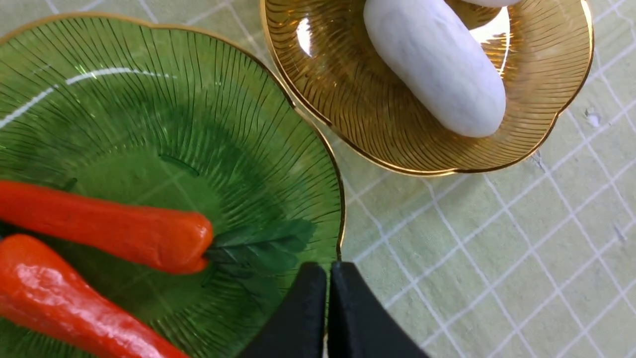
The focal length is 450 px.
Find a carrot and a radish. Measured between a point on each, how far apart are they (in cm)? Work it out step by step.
Carrot: pixel (114, 228), depth ≈ 25.0 cm
Radish: pixel (437, 65), depth ≈ 28.9 cm
Difference in the image plane ≈ 21.5 cm
Depth difference = 28.9 - 25.0 = 3.9 cm
Straight-line distance = √(difference in the image plane² + depth difference²) = √(21.5² + 3.9²) = 21.9 cm
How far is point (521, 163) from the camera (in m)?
0.354
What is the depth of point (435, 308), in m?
0.329
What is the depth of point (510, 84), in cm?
34.8
